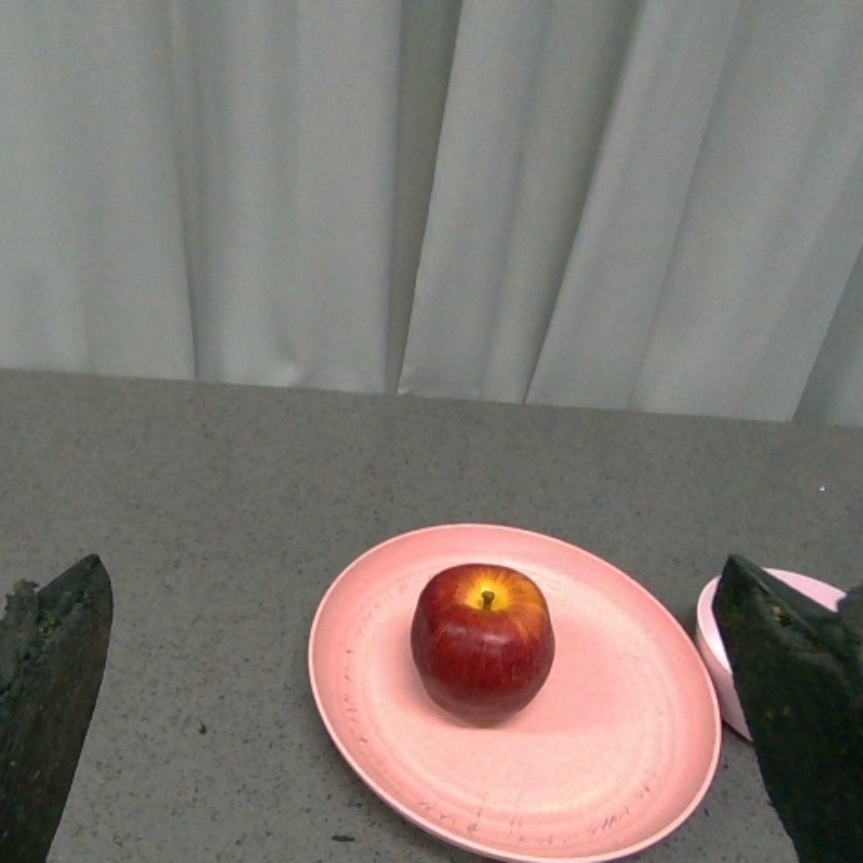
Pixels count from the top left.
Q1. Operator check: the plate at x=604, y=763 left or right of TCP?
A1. With the gripper as reference, the plate at x=604, y=763 sits to the right.

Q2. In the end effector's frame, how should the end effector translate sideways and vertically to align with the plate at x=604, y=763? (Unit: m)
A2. The alignment correction needed for the plate at x=604, y=763 in the gripper's own frame is 0.131 metres right and 0.270 metres down.

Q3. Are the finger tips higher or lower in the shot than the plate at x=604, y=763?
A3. In the shot, the finger tips appear higher than the plate at x=604, y=763.

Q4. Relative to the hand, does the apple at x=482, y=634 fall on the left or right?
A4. In the photo, the apple at x=482, y=634 is found to the right of the gripper.

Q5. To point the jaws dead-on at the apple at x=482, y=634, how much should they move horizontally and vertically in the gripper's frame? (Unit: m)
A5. The sideways and vertical offset from the gripper's axis to the apple at x=482, y=634 is 0.062 metres right and 0.196 metres down.

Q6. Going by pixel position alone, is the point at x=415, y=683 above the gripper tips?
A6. No.

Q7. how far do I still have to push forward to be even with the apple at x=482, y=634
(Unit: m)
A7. In the gripper's forward direction, the gap from the tips to the apple at x=482, y=634 measures 0.188 metres.

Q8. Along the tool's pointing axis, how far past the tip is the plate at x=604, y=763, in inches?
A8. The gripper's remaining advance to be level with the plate at x=604, y=763 is 6.6 inches.

